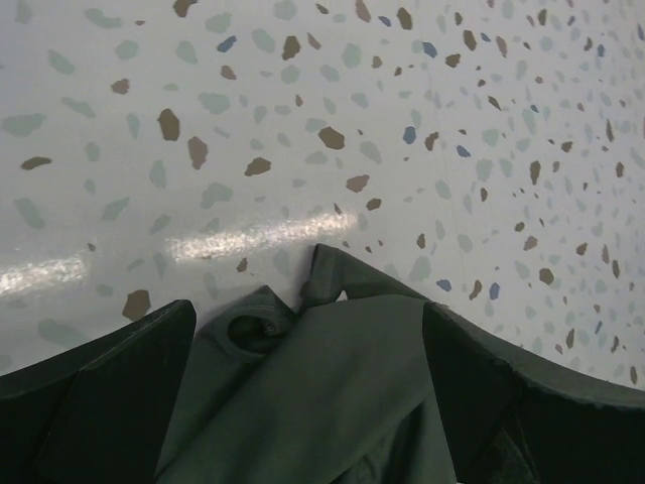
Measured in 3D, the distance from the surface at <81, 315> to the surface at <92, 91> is 130 millimetres.
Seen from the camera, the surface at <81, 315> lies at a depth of 220 millimetres.
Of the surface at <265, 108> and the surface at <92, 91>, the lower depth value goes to the surface at <92, 91>.
